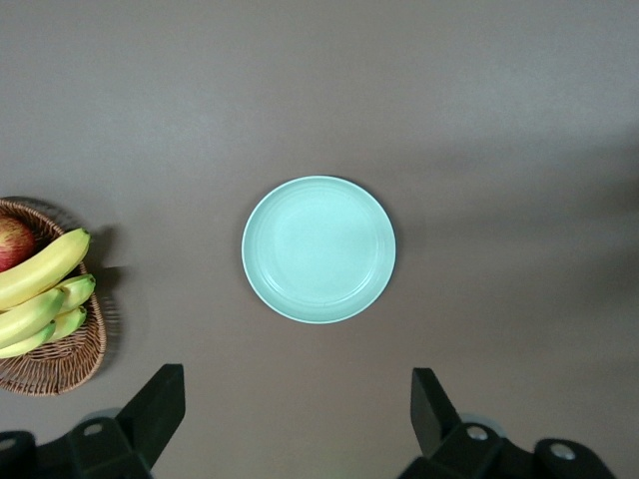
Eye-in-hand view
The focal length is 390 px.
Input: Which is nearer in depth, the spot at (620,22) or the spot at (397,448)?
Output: the spot at (620,22)
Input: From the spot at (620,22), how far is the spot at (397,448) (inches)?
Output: 25.7 inches
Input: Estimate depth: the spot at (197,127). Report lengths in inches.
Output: 19.1 inches
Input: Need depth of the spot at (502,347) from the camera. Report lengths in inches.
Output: 22.3 inches
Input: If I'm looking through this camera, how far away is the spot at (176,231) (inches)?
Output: 20.3 inches
